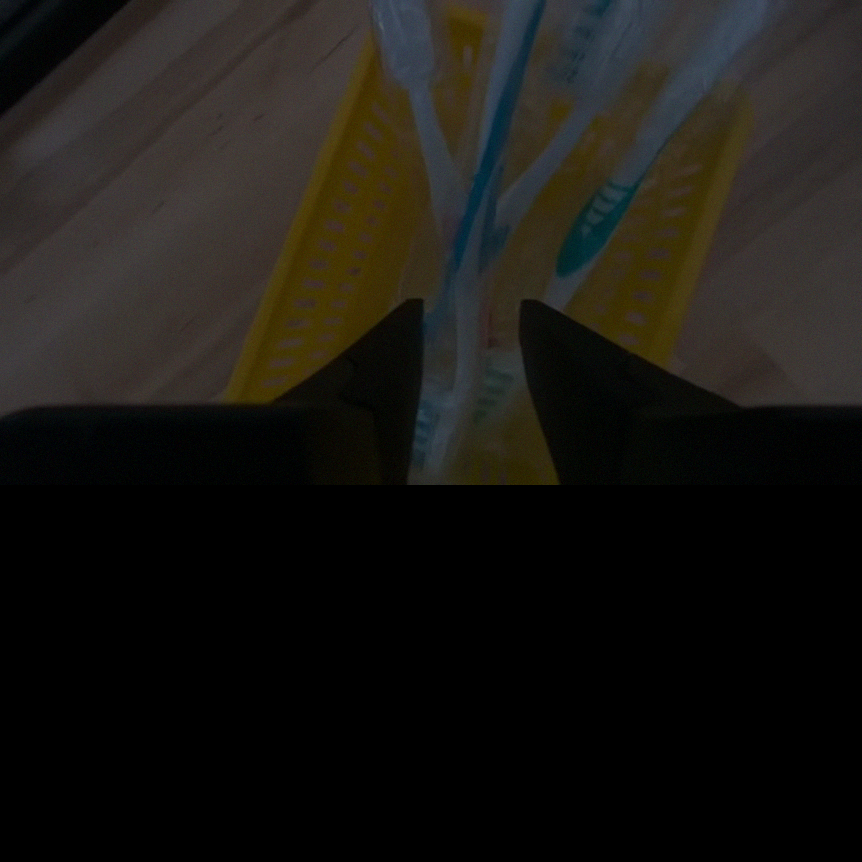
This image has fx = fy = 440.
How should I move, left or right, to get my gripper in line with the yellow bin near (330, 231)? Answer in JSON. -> {"answer": "left"}
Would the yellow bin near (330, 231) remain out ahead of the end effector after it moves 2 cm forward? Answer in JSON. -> {"answer": true}
